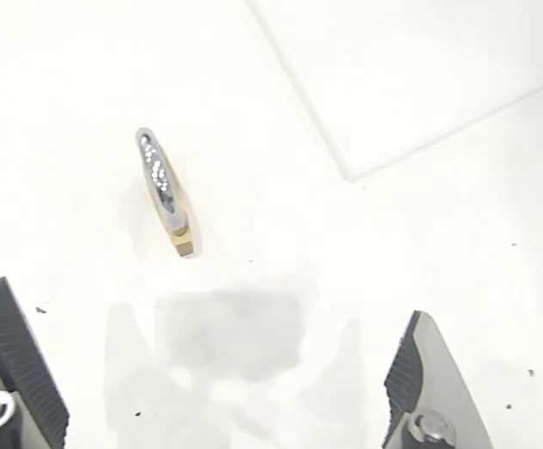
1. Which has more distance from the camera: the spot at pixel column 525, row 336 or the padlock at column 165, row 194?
The spot at pixel column 525, row 336 is deeper.
